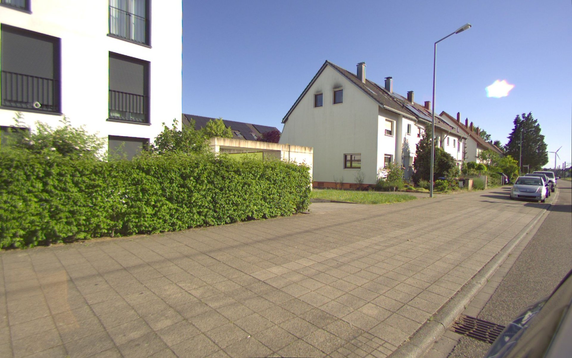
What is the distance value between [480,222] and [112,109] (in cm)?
1274

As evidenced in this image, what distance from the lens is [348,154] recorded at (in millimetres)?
26071

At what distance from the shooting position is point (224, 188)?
7163 mm

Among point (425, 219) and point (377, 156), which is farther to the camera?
point (377, 156)

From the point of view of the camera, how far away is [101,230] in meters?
5.73

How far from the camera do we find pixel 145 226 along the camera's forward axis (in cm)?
611

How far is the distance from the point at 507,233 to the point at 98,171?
9.43 metres

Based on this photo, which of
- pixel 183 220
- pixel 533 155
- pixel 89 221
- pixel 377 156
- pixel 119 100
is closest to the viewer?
pixel 89 221

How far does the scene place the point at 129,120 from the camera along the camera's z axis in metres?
10.8

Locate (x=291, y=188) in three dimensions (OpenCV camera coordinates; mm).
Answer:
(294, 371, 8935)

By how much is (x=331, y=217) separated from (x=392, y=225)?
1683 mm

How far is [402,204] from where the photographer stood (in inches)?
470

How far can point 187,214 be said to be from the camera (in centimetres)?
660

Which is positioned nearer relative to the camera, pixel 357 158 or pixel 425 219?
pixel 425 219

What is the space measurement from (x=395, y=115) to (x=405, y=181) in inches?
230

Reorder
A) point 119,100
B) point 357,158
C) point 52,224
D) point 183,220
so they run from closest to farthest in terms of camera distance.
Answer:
1. point 52,224
2. point 183,220
3. point 119,100
4. point 357,158

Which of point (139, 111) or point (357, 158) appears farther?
point (357, 158)

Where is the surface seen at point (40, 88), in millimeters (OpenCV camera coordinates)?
(-7581, -2640, 9295)

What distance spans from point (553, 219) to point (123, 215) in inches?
509

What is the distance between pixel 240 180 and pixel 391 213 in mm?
5154

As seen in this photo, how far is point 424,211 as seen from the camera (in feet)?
33.5

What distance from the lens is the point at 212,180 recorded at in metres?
6.96

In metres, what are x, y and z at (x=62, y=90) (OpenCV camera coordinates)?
(-7.08, -2.63, 9.52)
